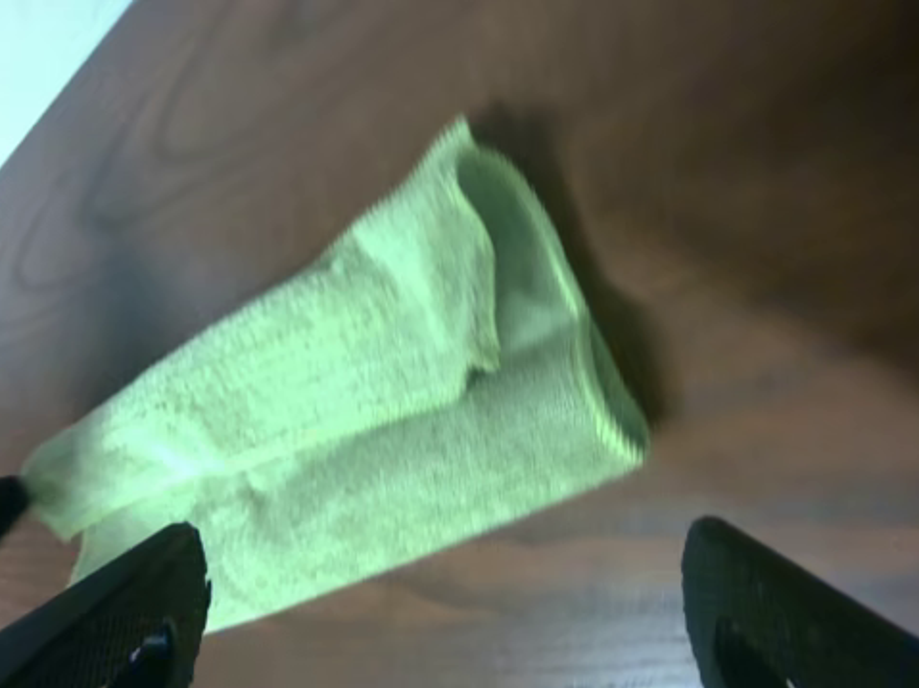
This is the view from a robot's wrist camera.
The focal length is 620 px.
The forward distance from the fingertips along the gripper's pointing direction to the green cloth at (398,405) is 3.9 in.
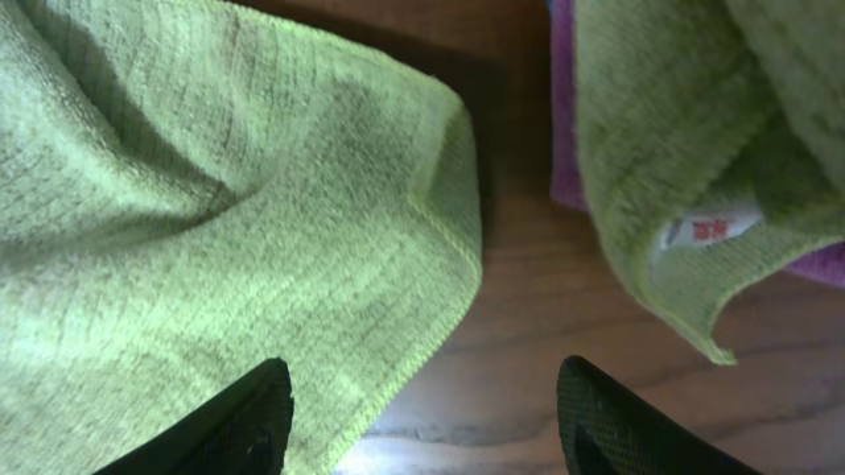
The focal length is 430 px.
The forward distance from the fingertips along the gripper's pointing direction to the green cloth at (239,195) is 3.3 in.
